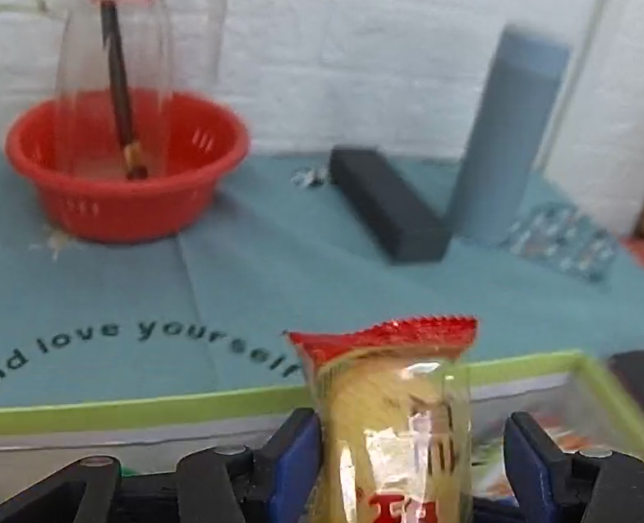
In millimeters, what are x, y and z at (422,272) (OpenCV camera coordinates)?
(77, 8, 468)

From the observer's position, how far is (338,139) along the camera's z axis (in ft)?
2.01

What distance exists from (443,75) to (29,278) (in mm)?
436

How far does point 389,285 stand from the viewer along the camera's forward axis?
447mm

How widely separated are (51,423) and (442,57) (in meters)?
0.52

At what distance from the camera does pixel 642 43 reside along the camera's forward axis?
0.63 m

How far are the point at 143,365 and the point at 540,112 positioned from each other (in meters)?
0.35

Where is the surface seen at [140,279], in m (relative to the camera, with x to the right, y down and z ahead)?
(-0.123, 0.011, 0.403)

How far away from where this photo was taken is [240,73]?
0.54m

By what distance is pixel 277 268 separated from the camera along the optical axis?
44.0 cm

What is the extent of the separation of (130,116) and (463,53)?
337 millimetres

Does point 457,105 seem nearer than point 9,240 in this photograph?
No

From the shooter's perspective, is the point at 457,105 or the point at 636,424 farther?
the point at 457,105

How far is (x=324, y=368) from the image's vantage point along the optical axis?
0.15 meters

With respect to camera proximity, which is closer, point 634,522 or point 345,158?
point 634,522

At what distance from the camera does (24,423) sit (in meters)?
0.19

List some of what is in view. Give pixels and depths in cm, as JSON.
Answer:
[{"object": "pitcher", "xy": [135, 38], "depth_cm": 41.6}, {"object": "cake packet", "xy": [396, 465], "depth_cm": 12.7}, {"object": "open green cardboard box", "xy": [38, 419], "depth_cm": 19.4}]

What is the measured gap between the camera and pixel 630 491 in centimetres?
8.0
